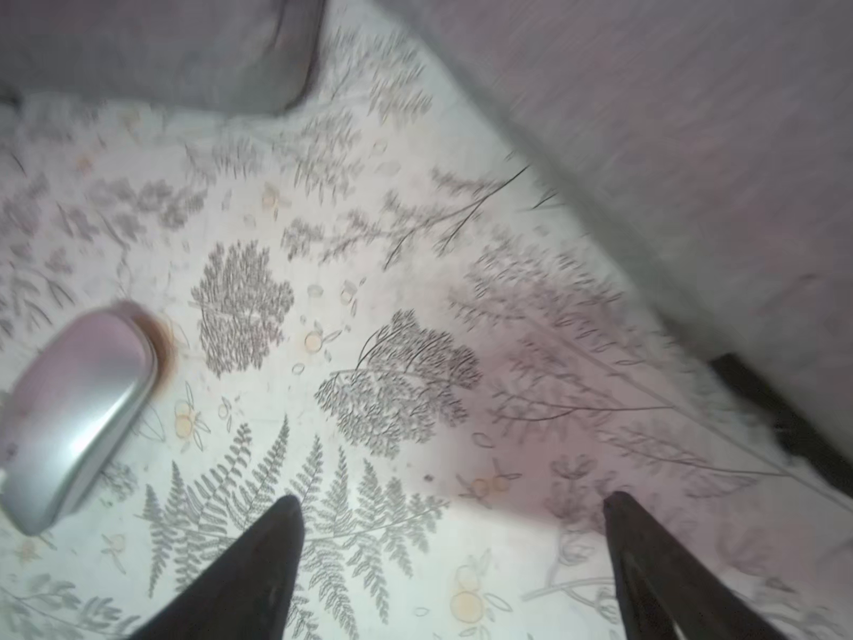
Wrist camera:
What is the separation between the fingertips and the mouse at (69, 412)? Round it. Tell me briefly.
Around 19 cm, I'd say.
